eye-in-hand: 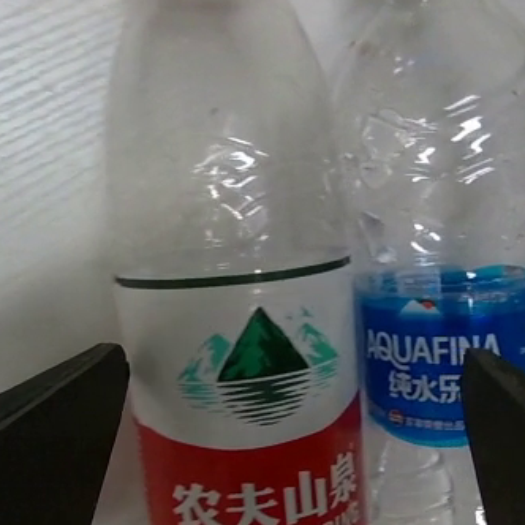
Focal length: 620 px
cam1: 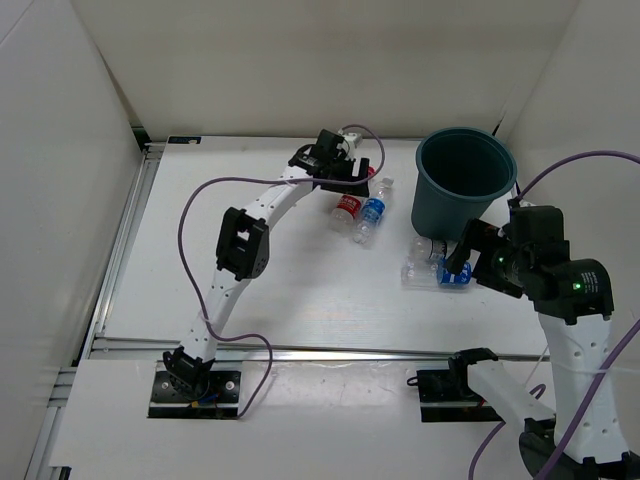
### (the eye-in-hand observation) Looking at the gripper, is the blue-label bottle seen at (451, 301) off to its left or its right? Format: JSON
{"estimate": "right"}

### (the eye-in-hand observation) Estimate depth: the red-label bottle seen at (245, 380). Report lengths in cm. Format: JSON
{"estimate_cm": 14.6}

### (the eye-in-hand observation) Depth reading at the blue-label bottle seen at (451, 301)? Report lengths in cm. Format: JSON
{"estimate_cm": 17.5}

